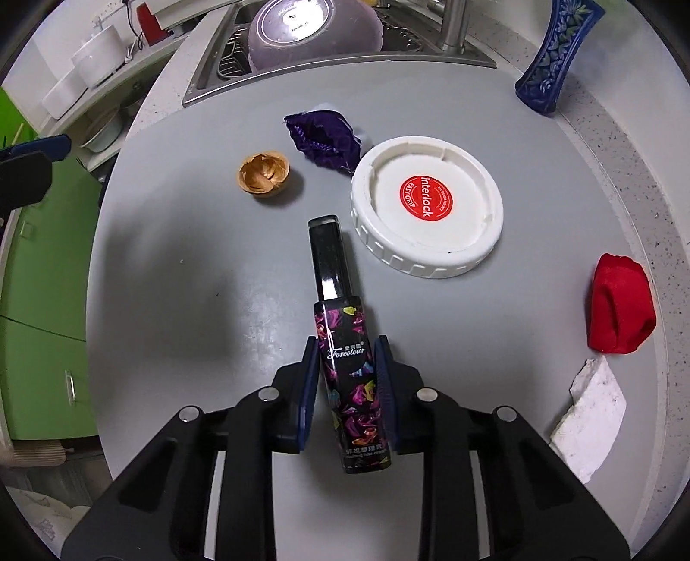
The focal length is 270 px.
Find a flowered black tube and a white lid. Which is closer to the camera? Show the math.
Flowered black tube: at (349, 341), depth ≈ 11.3 cm
White lid: at (427, 212), depth ≈ 14.5 cm
Depths: 11.3 < 14.5
Closer: flowered black tube
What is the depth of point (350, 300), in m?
0.12
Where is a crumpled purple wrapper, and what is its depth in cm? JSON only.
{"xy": [324, 138], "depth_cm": 14.9}
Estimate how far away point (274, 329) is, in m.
0.14
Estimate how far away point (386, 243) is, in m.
0.13
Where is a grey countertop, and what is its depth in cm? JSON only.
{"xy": [181, 268], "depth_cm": 14.9}
